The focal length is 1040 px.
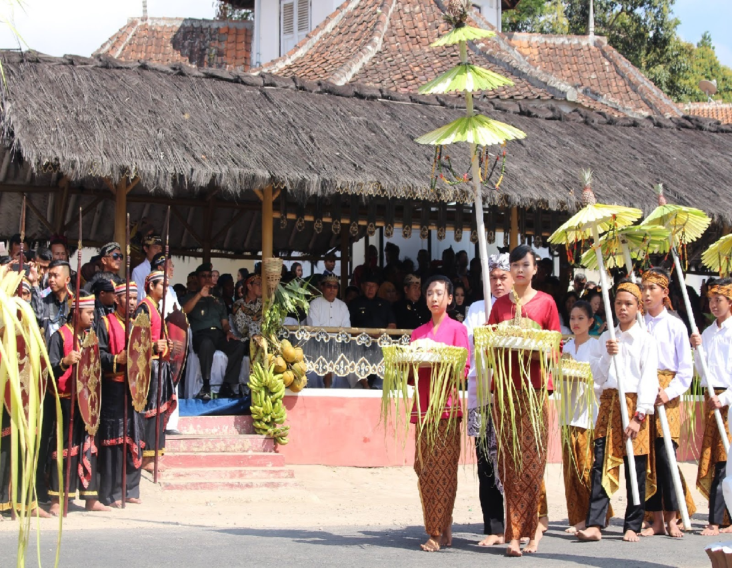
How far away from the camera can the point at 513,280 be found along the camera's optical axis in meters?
6.77

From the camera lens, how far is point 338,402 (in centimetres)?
1134

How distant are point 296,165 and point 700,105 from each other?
2302 centimetres

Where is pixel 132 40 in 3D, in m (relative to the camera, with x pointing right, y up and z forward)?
(-5.82, 6.06, 25.89)

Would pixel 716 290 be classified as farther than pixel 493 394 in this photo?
Yes

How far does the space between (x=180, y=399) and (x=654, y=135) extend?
833 cm

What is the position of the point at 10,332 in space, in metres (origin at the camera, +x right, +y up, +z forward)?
(-0.94, -0.13, 2.76)

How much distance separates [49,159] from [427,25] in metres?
13.9

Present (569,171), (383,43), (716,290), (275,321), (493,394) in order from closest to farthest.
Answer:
(493,394), (716,290), (275,321), (569,171), (383,43)

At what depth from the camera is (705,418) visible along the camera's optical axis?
844cm

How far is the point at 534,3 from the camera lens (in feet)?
107

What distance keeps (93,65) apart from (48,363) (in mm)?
9964

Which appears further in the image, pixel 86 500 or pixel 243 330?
pixel 243 330

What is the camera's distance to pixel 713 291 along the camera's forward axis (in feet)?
28.0

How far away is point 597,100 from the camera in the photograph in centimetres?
2202

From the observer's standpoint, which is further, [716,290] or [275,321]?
[275,321]

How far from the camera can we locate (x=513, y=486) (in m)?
6.46

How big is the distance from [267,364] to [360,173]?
2304 millimetres

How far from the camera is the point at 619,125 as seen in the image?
607 inches

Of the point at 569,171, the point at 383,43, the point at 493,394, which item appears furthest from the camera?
the point at 383,43

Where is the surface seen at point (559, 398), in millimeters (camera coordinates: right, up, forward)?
(1270, -752, 6812)

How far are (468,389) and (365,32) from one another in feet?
53.1

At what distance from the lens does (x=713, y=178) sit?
1432cm
